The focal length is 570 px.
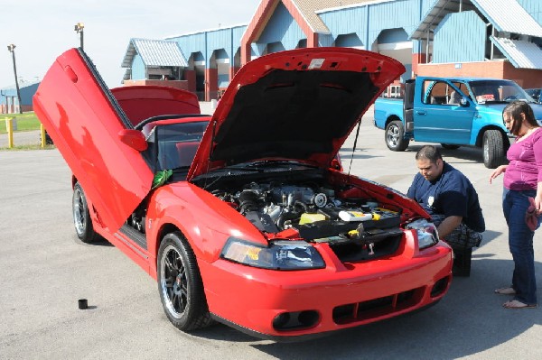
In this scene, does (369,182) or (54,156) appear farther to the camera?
(54,156)

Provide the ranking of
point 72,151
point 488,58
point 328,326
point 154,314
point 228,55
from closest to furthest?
point 328,326
point 154,314
point 72,151
point 488,58
point 228,55

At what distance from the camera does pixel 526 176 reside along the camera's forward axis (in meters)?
4.23

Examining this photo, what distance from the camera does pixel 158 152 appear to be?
4688 mm

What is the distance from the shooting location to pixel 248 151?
4.91 m

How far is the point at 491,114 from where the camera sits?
12.0 meters

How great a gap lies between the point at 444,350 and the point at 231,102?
2.24 metres

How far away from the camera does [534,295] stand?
4.39m

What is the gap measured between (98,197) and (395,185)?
5.92 metres

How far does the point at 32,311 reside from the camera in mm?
4375

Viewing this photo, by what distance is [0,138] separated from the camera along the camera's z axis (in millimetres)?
24547

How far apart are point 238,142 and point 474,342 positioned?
2.34 metres

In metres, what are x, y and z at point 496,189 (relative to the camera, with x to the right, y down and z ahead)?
(3.73, 0.15, 9.38)

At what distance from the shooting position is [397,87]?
38094mm

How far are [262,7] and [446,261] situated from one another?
42.5 metres

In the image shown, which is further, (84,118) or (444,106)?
(444,106)

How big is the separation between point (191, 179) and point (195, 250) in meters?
0.87

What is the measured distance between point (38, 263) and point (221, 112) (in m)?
2.77

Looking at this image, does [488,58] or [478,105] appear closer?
[478,105]

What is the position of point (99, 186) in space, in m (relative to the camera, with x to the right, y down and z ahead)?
(-1.51, 0.06, 4.98)

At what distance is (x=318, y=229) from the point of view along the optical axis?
376cm

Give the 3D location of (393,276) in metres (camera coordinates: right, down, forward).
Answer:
(0.76, 0.60, 3.52)

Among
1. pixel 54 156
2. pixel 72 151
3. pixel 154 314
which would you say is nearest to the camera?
pixel 154 314
